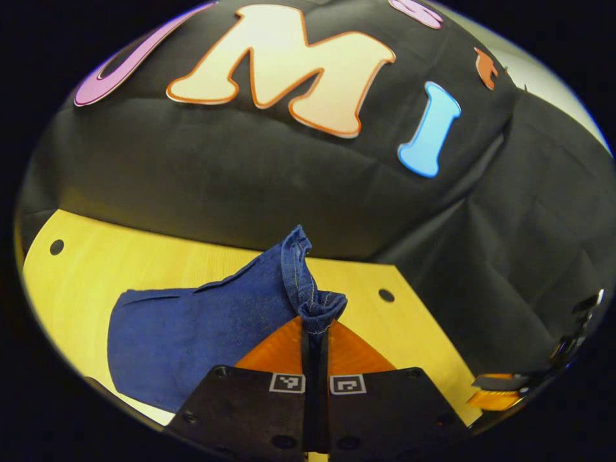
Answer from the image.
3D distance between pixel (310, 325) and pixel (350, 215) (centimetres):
38
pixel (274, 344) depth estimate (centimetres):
10
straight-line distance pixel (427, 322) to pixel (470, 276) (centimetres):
26
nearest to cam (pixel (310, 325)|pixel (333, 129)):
pixel (310, 325)
